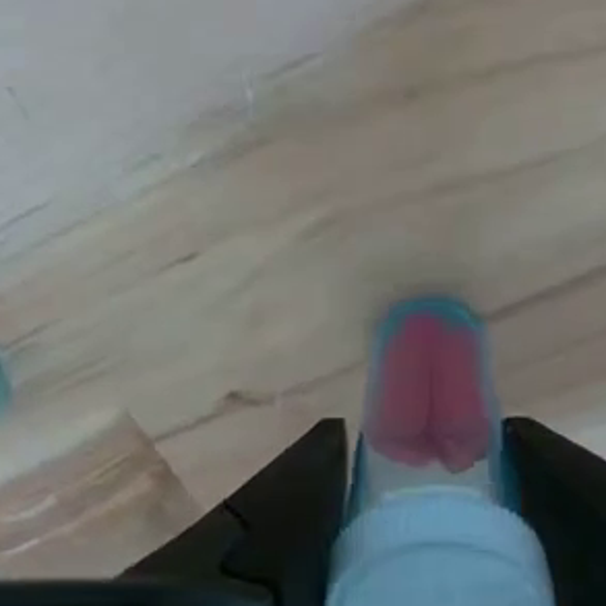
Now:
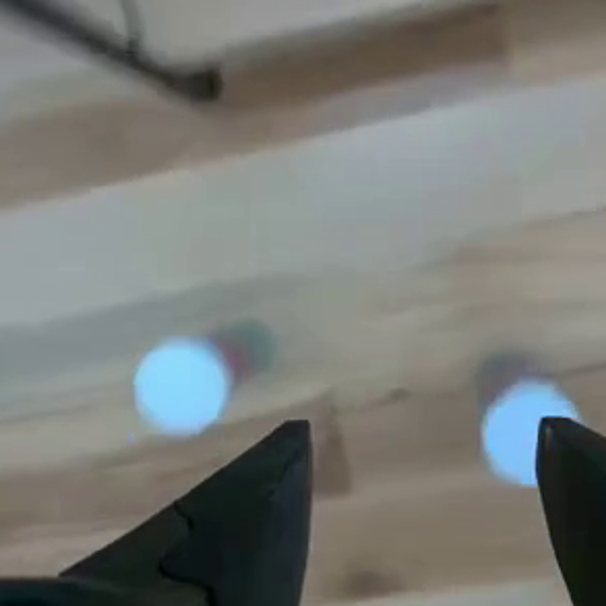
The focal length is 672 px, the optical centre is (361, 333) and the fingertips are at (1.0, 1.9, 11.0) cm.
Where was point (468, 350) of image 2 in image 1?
[344, 300]
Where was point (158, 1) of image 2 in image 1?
out of view
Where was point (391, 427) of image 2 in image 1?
[246, 445]
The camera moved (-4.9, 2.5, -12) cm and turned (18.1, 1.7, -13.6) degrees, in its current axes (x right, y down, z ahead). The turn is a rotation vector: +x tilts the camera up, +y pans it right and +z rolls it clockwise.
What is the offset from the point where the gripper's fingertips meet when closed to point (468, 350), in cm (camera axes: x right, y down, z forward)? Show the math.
In image 1: (344, 300)
Lens distortion: small
Corrected for the turn = (344, 300) rotated by (-18.1, -1.7, 13.6) degrees = (306, 509)
Parallax in x = 306 - 468 = -162 px
Pixels from centre = 306 - 361 = -55 px
Depth = (focal length · move right - pixels from centre · move ahead) / parallax = (672 · (-4.9) - (-55) · (-12)) / (-162) = (-3292.8 - 660) / (-162) = -3952.8 / (-162) = 24.4 cm
Right of the camera = (x - centre x) · depth / focal length = (468 - 361) · 24.4 / 672 = 3.9 cm
Down from the camera = (y - centre y) · depth / focal length = (350 - 333) · 24.4 / 672 = 0.6 cm
From the fingertips = (right, down, depth) - fingertips = (3.9, 0.6, 24.4) - (1.0, 1.9, 11.0) = (2.9, -1.3, 13.4) cm
Between the fingers? no
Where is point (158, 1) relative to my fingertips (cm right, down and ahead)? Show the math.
In image 1: out of view, so can't triangulate
Depth by eye ≈ 18.7 cm
Right of the camera ≈ -5.7 cm
Down from the camera ≈ -9.4 cm
From the fingertips = (right, down, depth) - fingertips = (-5.7, -9.4, 18.7) - (1.0, 1.9, 11.0) = (-6.7, -11.3, 7.7) cm
Between the fingers? no
